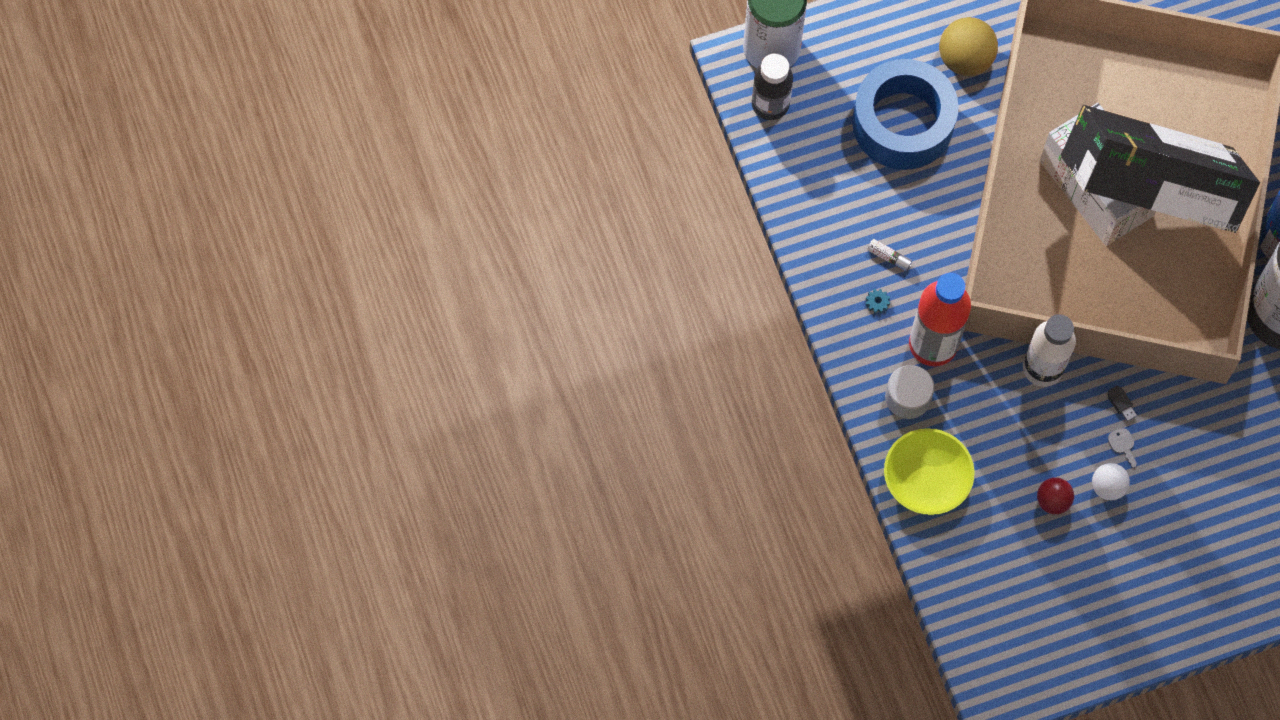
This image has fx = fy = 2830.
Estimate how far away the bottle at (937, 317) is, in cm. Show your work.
Actual span ~ 5.3 cm
Opposite edges: (917, 311), (964, 327)
Apparent span = sqrt((964 - 917)**2 + (327 - 311)**2) = 50 px
Distance from the camera = focal length * actual span / apparent span = 2830 * 5.3 / 50 = 300.0 cm
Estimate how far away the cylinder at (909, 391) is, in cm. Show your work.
Actual span ~ 5.8 cm
Opposite edges: (903, 417), (916, 366)
Apparent span = sqrt((916 - 903)**2 + (417 - 366)**2) = 53 px
Distance from the camera = focal length * actual span / apparent span = 2830 * 5.8 / 53 = 309.7 cm
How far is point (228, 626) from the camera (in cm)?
378.0
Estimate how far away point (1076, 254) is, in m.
3.15
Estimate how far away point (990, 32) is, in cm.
318.8
